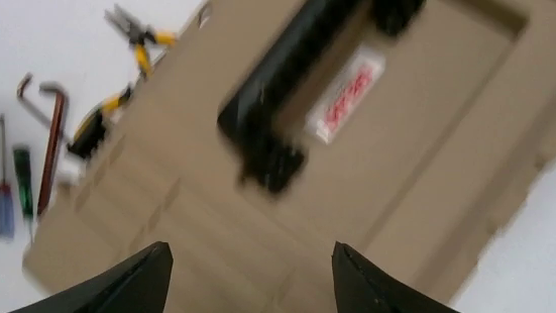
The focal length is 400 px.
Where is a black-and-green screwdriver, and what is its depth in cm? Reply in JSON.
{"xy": [21, 151], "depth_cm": 51.2}
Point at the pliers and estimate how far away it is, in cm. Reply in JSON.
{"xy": [138, 34], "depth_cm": 50.1}
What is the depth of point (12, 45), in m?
0.56
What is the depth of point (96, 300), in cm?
9.0
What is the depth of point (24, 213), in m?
0.51
